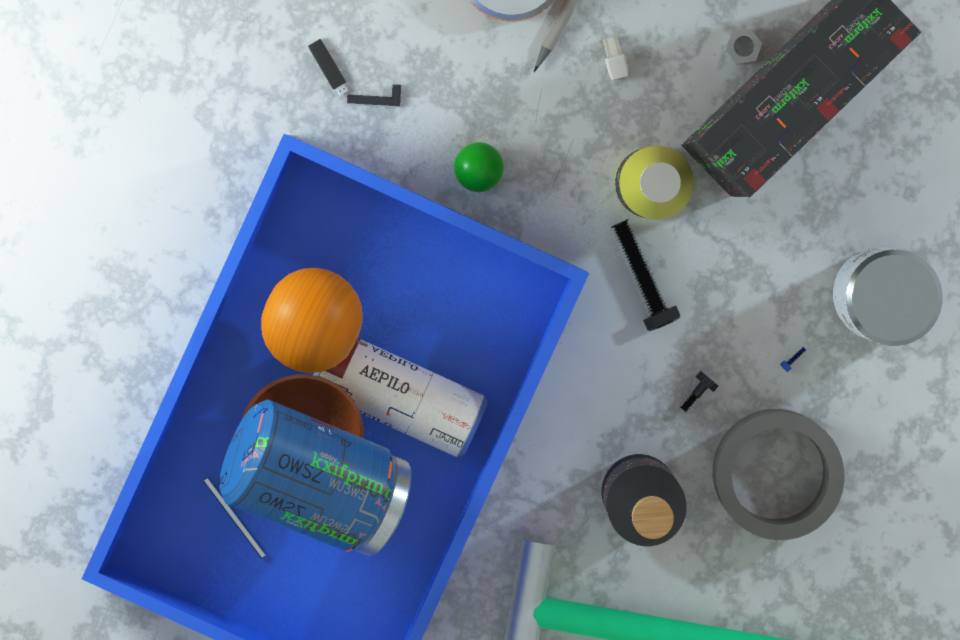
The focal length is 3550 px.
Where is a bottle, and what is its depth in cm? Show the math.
Location: (654, 182)
Edge pixels: (614, 182), (693, 182)
Size in the image = 693 − 614 = 79 px
Physical size ≈ 6.1 cm
Distance from the camera = focal length × physical size / size in the image = 3550 × 6.1 / 79 = 274.1 cm
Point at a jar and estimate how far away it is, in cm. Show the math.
Location: (315, 479)
Edge pixels: (229, 444), (402, 513)
Size in the image = √((402 − 229)² + (513 − 444)²) = 186 px
Physical size ≈ 14.4 cm
Distance from the camera = focal length × physical size / size in the image = 3550 × 14.4 / 186 = 274.8 cm
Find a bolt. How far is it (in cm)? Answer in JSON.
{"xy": [699, 390], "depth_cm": 281.0}
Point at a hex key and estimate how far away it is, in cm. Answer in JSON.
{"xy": [378, 99], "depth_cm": 280.8}
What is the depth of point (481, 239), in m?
2.816
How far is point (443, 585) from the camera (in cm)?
275.4
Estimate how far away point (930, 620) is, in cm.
283.0
